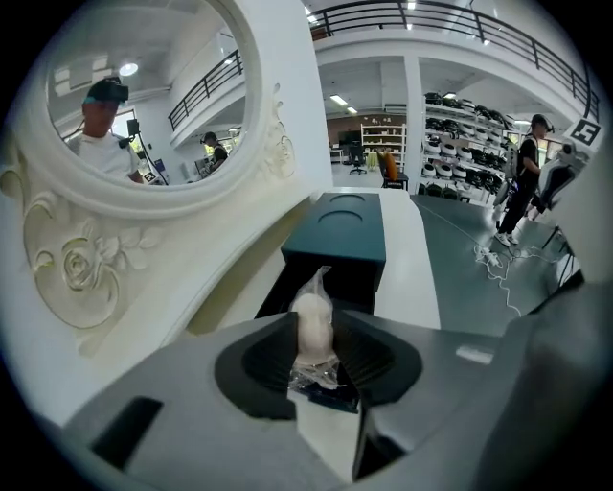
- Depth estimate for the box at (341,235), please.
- 22.8 cm from the camera.
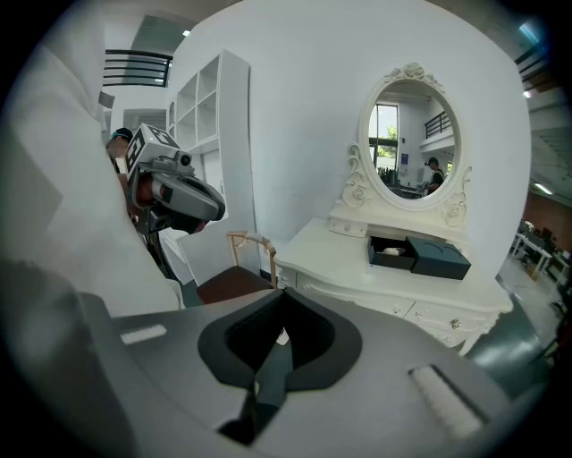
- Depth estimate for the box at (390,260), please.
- 38.2 cm from the camera.
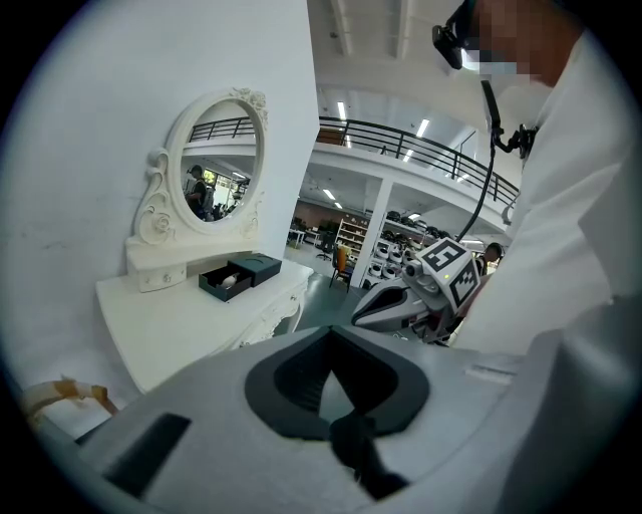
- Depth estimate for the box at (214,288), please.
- 44.0 cm from the camera.
